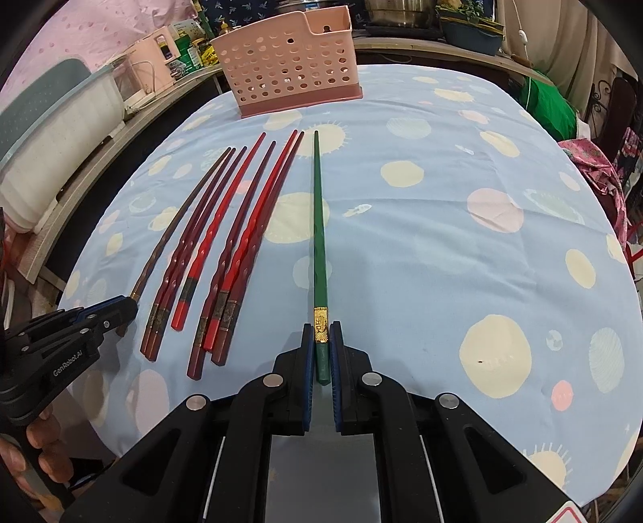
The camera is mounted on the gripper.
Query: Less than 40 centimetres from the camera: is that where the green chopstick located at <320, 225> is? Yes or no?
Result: yes
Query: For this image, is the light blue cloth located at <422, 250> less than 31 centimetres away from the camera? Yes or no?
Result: yes
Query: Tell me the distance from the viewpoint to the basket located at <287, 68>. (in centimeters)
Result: 24.5 centimetres
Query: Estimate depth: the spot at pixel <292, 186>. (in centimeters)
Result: 19.9 centimetres
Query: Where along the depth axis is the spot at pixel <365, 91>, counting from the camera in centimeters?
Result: 29.4 centimetres
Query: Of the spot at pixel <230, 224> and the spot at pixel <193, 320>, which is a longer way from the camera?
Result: the spot at pixel <230, 224>
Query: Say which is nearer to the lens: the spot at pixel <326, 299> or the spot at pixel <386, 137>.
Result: the spot at pixel <326, 299>
